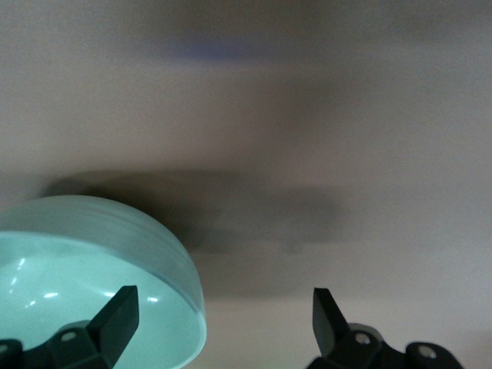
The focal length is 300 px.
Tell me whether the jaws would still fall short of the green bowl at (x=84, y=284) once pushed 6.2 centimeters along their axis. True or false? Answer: false
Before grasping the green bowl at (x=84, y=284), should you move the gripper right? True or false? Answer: false
